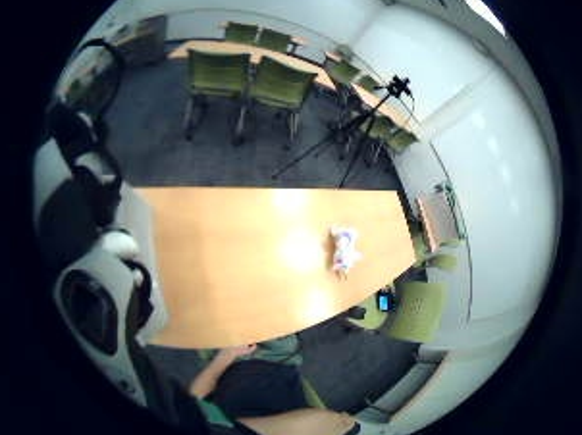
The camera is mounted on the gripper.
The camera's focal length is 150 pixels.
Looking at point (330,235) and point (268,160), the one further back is point (268,160).
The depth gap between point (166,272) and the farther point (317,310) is 13.3cm.
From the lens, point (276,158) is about 142.0cm away.
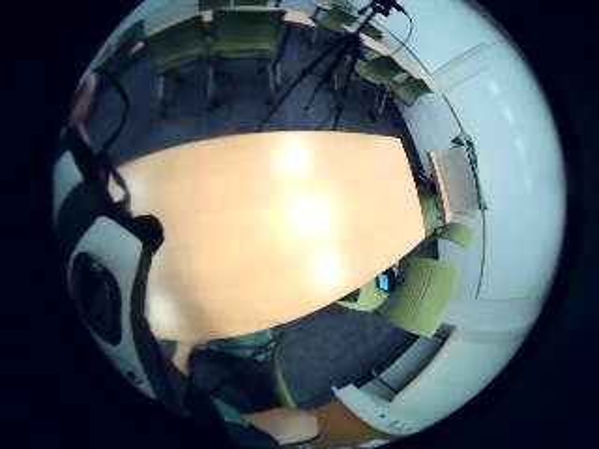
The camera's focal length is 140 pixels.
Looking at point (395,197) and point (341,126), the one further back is point (341,126).
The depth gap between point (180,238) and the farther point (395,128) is 138.7cm.
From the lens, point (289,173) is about 32.1cm away.
